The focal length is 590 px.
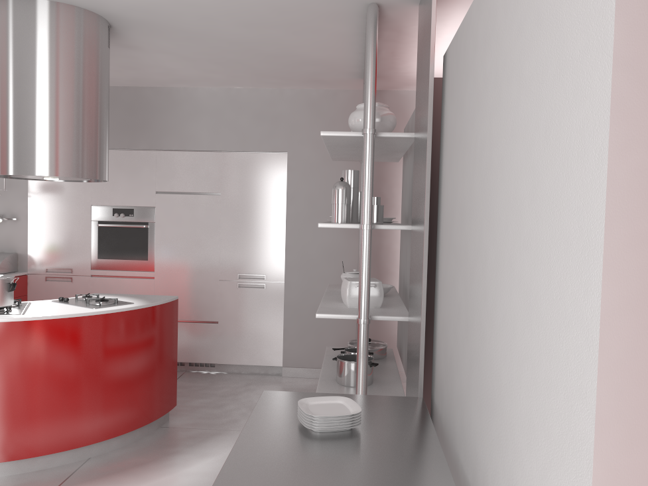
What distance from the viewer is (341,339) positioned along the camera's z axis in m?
5.32

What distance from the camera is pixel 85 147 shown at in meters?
3.35

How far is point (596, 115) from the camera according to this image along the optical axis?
91 centimetres

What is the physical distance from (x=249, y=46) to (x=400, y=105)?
171 cm

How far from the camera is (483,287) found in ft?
5.50

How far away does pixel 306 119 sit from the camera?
5254 mm

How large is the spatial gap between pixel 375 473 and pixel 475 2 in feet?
5.05

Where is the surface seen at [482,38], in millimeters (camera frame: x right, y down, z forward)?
(481, -623, 1787)

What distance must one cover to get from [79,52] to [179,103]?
2.03 metres

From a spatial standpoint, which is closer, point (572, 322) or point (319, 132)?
point (572, 322)

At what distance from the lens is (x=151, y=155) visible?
17.5ft

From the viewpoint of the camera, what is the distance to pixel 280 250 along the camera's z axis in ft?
17.4

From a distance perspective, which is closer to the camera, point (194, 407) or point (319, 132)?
point (194, 407)

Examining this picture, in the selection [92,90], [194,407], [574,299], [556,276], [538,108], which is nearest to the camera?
[574,299]

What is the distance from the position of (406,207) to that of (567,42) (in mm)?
3334

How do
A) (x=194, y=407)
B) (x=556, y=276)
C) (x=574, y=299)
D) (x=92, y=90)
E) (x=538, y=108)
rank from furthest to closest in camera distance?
(x=194, y=407), (x=92, y=90), (x=538, y=108), (x=556, y=276), (x=574, y=299)

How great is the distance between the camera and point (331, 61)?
169 inches

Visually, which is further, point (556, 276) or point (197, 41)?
point (197, 41)

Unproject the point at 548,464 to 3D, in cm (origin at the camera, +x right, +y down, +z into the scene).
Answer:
(41, 41, 108)

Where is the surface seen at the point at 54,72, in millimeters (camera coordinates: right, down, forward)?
(-1476, -932, 3215)

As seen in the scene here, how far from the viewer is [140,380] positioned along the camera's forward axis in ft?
12.2

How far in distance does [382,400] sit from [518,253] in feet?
4.59

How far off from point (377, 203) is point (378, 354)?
145cm
